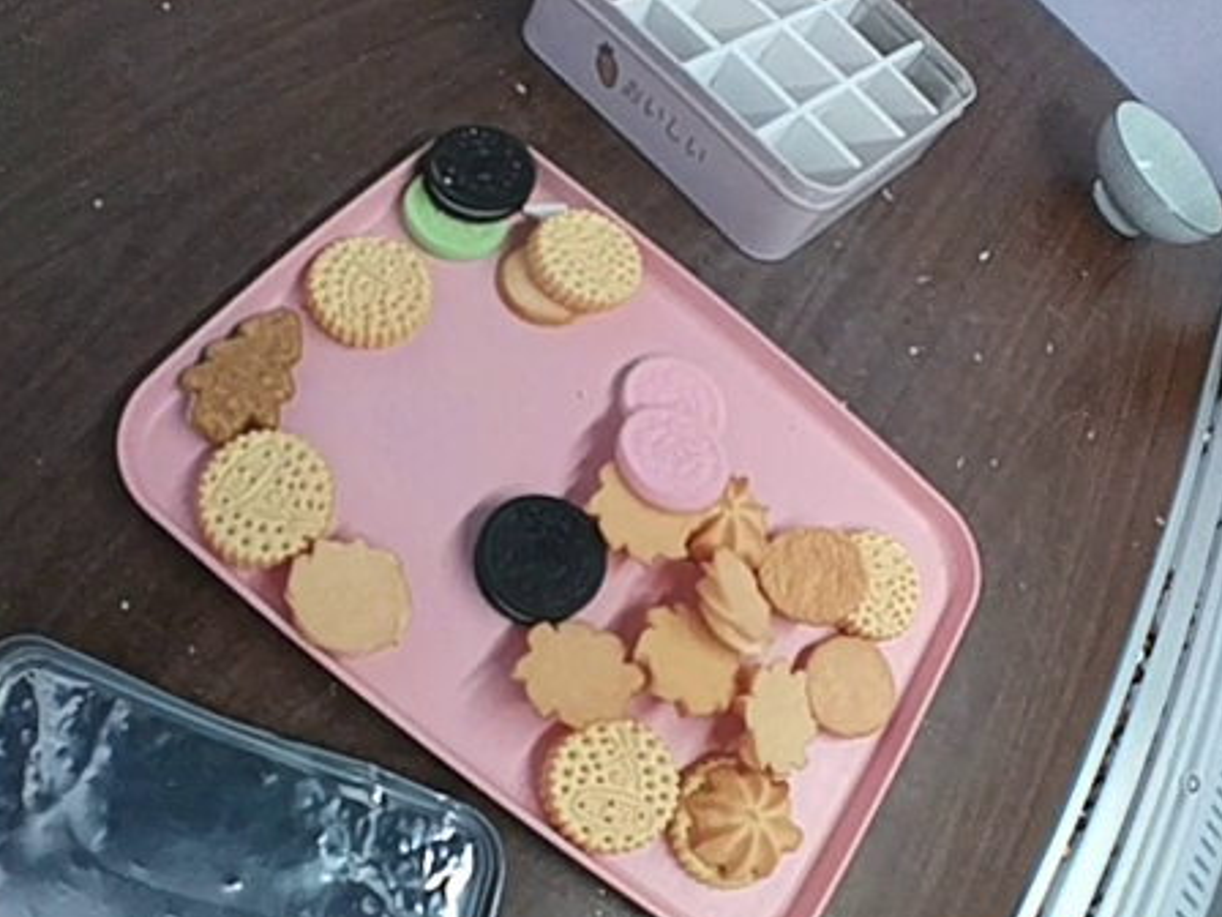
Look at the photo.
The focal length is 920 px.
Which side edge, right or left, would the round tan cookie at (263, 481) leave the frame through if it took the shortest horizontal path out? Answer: left
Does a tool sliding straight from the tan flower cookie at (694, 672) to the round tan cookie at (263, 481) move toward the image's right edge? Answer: no
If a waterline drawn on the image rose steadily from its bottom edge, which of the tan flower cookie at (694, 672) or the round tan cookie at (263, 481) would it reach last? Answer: the round tan cookie
